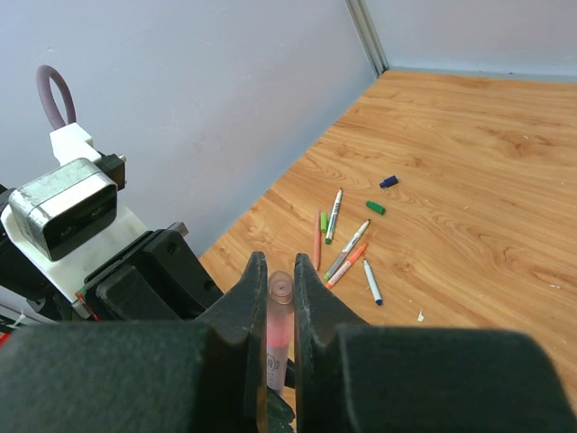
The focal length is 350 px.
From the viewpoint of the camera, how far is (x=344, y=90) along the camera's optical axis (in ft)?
3.069

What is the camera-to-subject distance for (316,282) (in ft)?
0.355

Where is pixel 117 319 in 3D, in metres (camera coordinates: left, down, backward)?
(0.089, 0.056, -0.185)

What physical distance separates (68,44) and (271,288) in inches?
26.38

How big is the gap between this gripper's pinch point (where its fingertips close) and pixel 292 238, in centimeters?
54.9

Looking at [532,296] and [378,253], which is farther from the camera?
[378,253]

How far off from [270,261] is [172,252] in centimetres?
48.8

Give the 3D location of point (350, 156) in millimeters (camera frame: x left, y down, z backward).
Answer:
(-140, -126, -766)

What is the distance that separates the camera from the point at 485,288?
0.454 meters

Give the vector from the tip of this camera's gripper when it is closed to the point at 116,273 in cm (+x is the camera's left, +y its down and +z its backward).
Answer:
(8.5, 1.3, -3.9)

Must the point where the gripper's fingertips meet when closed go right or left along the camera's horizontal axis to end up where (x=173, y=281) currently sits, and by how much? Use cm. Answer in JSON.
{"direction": "left", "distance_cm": 5.9}

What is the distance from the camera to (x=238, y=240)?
78.4 cm

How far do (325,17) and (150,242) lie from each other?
2.638ft

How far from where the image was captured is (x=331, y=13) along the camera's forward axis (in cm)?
83.2

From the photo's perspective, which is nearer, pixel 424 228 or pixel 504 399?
pixel 504 399

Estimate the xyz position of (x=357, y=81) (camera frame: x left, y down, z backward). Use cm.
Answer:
(-19.3, -35.9, -94.6)

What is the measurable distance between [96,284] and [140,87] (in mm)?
598

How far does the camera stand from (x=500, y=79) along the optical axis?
2.230 feet

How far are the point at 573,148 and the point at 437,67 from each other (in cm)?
39.7

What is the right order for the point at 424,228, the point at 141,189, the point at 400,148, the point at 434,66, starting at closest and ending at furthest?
the point at 424,228 → the point at 400,148 → the point at 141,189 → the point at 434,66

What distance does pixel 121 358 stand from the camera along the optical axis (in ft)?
0.106

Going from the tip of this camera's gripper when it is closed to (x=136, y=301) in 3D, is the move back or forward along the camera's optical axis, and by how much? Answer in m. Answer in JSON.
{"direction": "forward", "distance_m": 0.036}

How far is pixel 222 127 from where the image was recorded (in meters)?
0.794

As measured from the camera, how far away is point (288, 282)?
5.20 inches

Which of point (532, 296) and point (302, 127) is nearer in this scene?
point (532, 296)

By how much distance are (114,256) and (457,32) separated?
78.6 centimetres

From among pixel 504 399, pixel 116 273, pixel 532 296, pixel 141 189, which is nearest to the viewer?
pixel 504 399
